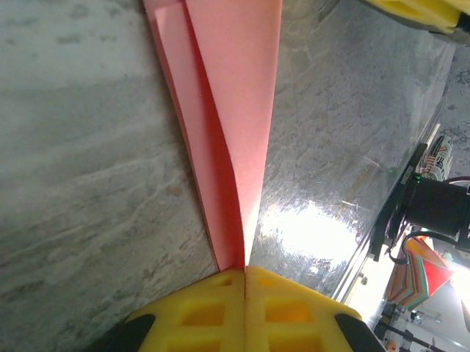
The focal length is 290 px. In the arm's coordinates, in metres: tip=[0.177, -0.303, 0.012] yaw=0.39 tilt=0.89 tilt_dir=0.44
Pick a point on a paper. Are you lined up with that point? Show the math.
Paper: pixel (217, 45)
Where the gripper would land if lowered vertically: (232, 278)
Offset right in the image ≈ -0.007 m
Offset up in the image ≈ 0.071 m
Image right, in the arm's axes = (cos(yaw), sin(yaw)) = (cos(0.39), sin(0.39)) = (0.925, 0.380)
Image up, in the arm's axes = (-sin(yaw), cos(yaw)) = (-0.380, 0.925)
Move = offset right × image right + offset up × image up = -0.007 × (0.925, 0.380) + 0.071 × (-0.380, 0.925) = (-0.033, 0.063) m
New position = tip + move = (0.177, -0.303) + (-0.033, 0.063) = (0.144, -0.240) m
Length of the move = √((-0.033)² + 0.063²) = 0.071 m
Lined up (within 0.02 m)? 0.071 ≥ 0.02, so no
